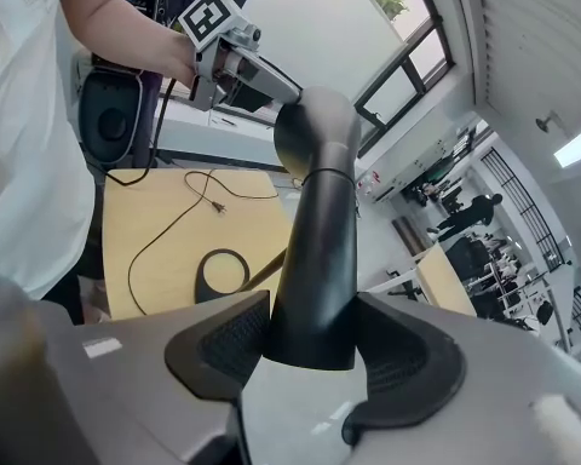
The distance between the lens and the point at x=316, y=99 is 0.19 m.
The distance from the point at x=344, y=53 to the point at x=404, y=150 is 1.62 m.
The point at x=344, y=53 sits 1.24 m from the camera.
